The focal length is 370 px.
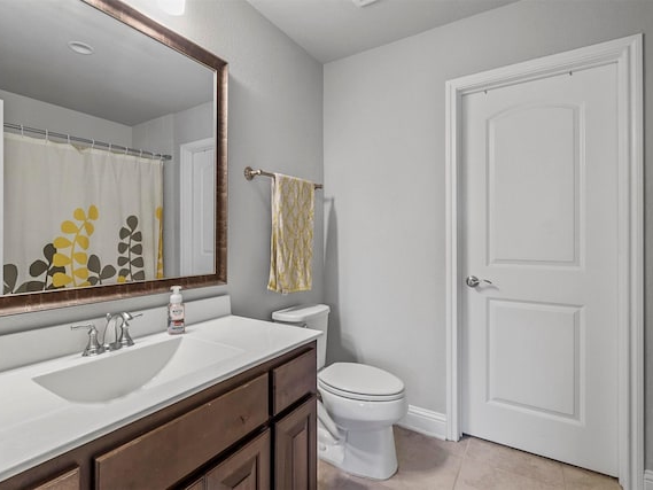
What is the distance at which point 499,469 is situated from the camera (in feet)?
5.89

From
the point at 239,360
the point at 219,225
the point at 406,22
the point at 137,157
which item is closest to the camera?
the point at 239,360

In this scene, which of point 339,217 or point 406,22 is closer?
point 406,22

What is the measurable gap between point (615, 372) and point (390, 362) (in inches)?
42.3

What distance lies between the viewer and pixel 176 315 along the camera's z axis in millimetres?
1296

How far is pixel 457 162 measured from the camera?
201 cm

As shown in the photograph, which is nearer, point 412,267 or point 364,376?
point 364,376

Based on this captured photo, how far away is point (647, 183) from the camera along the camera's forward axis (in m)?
1.59

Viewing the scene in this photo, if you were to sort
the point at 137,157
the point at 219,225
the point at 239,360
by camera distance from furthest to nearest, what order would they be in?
the point at 219,225 → the point at 137,157 → the point at 239,360

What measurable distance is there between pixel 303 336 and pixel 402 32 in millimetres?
1798

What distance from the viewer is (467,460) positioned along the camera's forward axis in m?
1.87

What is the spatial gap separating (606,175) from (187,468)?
203 cm

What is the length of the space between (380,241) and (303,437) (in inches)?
50.1

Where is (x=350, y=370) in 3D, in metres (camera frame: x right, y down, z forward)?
(0.12, 0.65, 1.90)

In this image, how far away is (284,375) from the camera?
1.17 metres

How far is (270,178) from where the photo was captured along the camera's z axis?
1.92 meters

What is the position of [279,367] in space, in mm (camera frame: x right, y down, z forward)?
(-150, 388, 1154)

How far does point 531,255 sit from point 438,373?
81cm

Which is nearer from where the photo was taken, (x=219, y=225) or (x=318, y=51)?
(x=219, y=225)

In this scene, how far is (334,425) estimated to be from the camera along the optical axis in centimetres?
180

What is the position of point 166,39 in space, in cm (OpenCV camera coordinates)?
(-61, -79, 139)

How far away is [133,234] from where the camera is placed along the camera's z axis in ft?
4.23

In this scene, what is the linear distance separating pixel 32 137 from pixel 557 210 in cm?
214
